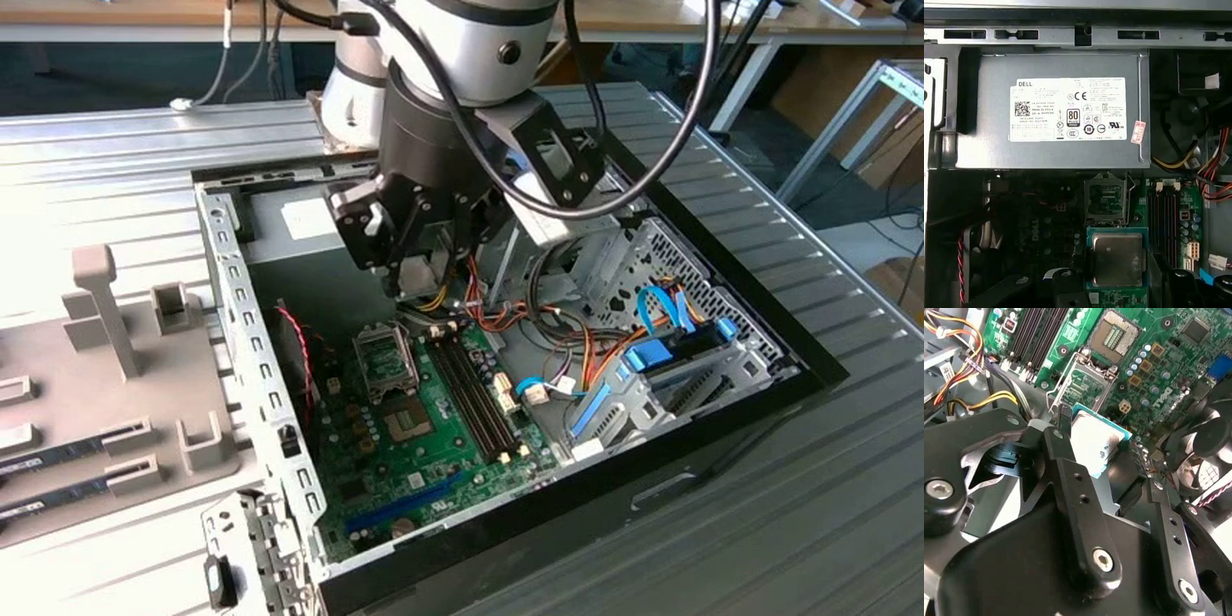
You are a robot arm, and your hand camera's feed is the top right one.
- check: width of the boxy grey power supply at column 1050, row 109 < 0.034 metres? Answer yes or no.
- No
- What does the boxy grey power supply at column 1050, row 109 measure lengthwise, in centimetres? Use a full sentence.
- In the real world, the longest dimension of the boxy grey power supply at column 1050, row 109 is about 11.5 centimetres.
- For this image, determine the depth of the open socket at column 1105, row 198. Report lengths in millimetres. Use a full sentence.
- Relative to the camera, the open socket at column 1105, row 198 sits at a depth of 307 millimetres.
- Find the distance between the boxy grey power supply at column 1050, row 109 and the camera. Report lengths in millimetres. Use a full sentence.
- The range from the camera to the boxy grey power supply at column 1050, row 109 is 169 millimetres.
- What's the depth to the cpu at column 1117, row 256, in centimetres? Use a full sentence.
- From the viewpoint of this photo, the cpu at column 1117, row 256 is 15.2 centimetres away.
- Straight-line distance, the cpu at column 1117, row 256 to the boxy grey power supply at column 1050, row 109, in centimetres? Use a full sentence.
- The vector from the cpu at column 1117, row 256 to the boxy grey power supply at column 1050, row 109 has a length of 10.3 centimetres.
